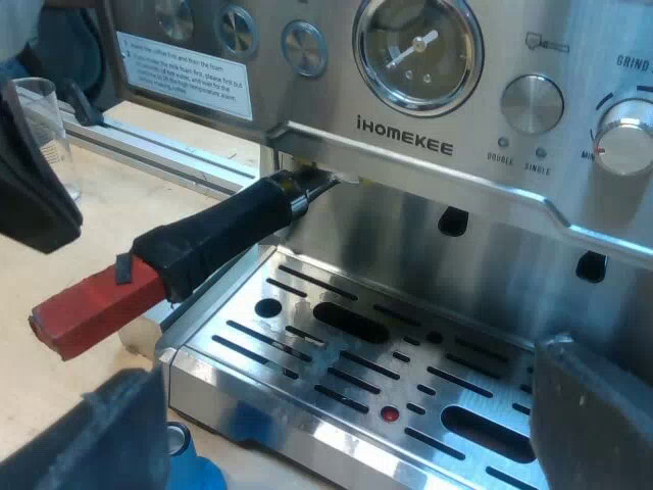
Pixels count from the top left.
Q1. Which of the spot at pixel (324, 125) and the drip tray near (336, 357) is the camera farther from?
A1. The drip tray near (336, 357)

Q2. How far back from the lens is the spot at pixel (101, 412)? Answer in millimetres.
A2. 85 mm

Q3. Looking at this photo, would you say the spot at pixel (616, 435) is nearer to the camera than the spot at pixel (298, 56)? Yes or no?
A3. Yes

